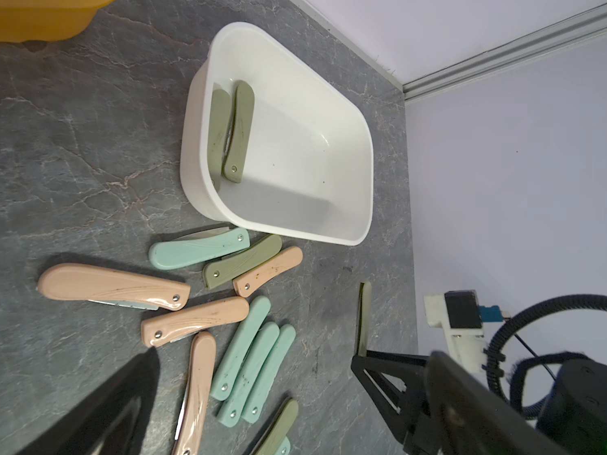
The forward offset of the yellow bin at pixel 21,11 from the gripper's fingertips along the gripper's axis is 101 millimetres.
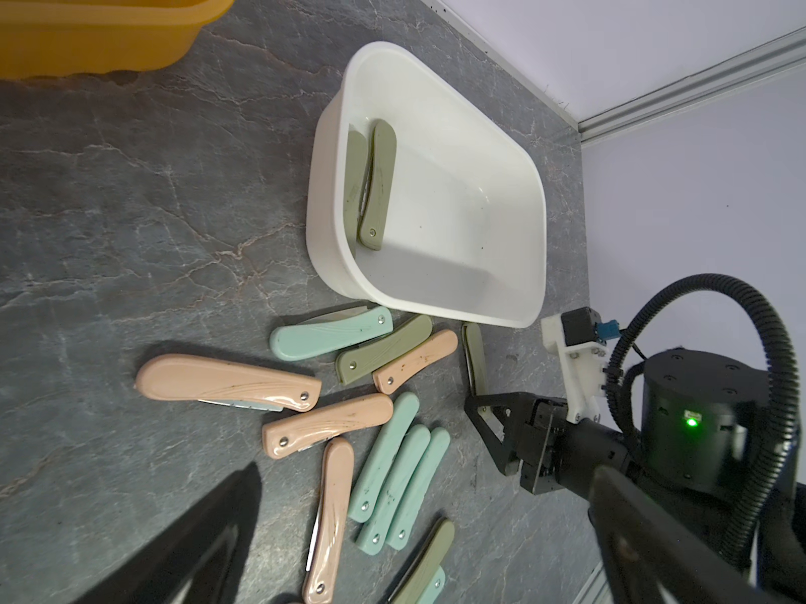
The forward offset of the yellow bin at pixel 79,43 from the gripper's fingertips along the gripper's axis is 100 millimetres.
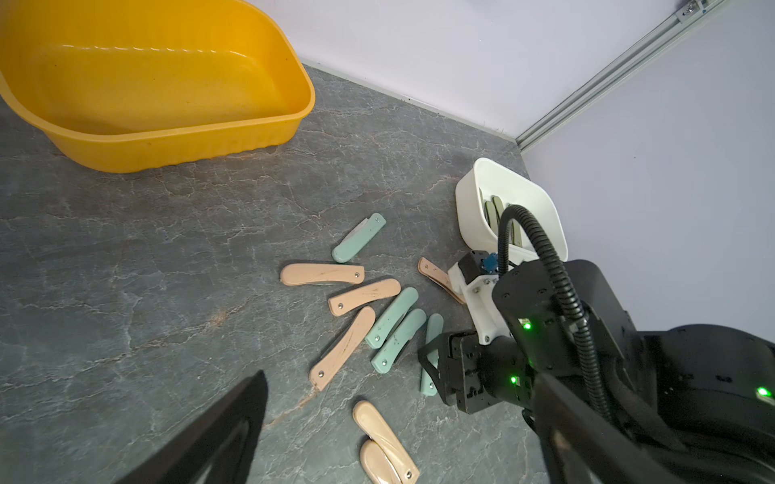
The forward offset of the yellow box at pixel 146,83 from the gripper's fingertips along the gripper's axis is 275 millimetres.
